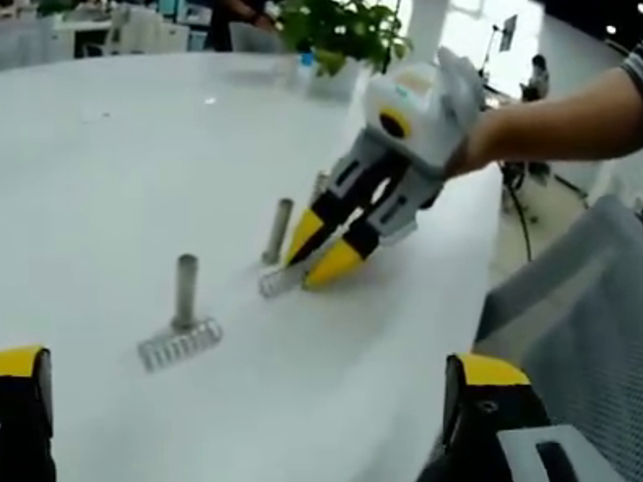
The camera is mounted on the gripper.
Prompt: Depth-wise, pixel (499,122) or pixel (187,169): which comes first? Answer in a sentence.
Response: It's pixel (499,122).

Prompt: 470 mm: is pixel (98,166) farther than that from the camera?
Response: no

Prompt: What's the range from the camera to pixel (49,135)? Answer in a sentence.
Response: It's roughly 354 mm from the lens.

Prompt: Quick one: depth of pixel (85,120)? Answer in a sentence.
Response: It's roughly 418 mm from the lens.

